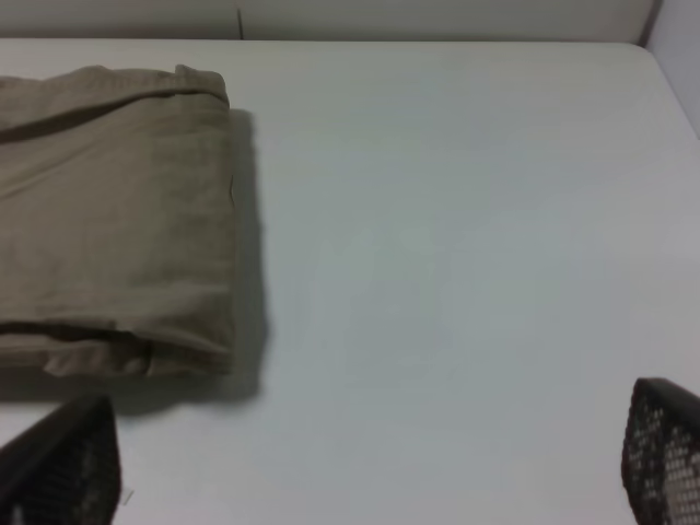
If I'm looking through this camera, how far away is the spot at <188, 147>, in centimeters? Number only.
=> 50.5
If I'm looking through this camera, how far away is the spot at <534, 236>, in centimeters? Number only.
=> 49.7
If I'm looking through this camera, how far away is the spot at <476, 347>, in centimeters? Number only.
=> 43.4
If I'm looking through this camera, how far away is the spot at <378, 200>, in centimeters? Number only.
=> 51.9
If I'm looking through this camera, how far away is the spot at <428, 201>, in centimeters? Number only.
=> 52.0
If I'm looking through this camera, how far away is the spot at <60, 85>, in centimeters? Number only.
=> 54.9
